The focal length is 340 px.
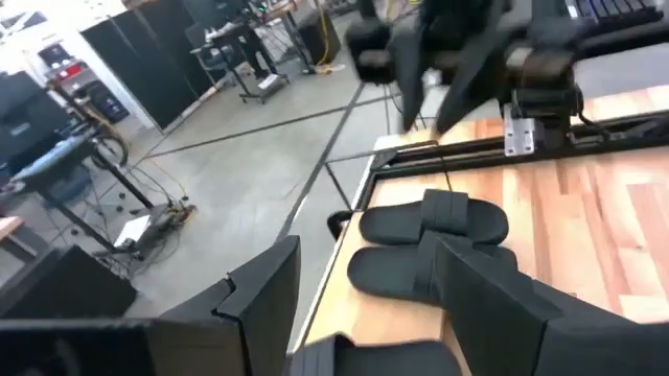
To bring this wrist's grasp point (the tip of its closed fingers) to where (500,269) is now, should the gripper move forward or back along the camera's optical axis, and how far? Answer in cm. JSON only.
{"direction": "back", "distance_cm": 3.0}

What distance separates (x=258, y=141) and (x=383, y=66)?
3421mm

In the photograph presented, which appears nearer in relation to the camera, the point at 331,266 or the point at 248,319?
the point at 248,319

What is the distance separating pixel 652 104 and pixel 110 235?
377.0cm

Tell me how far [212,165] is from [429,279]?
354.0cm

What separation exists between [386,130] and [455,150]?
1.998m

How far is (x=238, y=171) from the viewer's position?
3276mm

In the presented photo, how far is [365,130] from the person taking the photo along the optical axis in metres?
2.851

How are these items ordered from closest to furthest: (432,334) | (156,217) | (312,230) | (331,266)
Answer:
(432,334) < (331,266) < (312,230) < (156,217)

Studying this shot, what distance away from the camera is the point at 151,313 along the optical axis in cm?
223.3

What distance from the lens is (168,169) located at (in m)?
4.111

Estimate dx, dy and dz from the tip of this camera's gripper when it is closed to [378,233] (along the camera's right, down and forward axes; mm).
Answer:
(60, 52, 464)

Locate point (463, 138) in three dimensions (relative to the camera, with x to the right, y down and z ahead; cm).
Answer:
(29.2, -12.3, 78.3)

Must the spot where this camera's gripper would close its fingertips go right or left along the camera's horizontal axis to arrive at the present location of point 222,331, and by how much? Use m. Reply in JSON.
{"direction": "left", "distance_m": 0.028}

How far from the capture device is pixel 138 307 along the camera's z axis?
7.702 feet

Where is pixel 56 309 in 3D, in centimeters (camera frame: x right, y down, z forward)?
(-165.9, 70.1, 198.0)

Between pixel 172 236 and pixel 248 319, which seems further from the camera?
pixel 172 236

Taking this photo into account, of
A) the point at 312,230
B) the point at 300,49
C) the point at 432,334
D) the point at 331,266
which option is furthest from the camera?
the point at 300,49

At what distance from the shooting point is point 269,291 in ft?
0.237

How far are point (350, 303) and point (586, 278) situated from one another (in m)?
0.332

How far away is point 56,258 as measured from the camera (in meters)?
2.057

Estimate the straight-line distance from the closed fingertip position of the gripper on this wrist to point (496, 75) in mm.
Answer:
211

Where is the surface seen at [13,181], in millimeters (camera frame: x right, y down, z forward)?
(-2287, -71, 2362)

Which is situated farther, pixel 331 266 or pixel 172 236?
pixel 172 236

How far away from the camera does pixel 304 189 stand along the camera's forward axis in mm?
2549

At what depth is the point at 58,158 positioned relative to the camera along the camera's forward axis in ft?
7.987

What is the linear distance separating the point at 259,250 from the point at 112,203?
248.0 centimetres
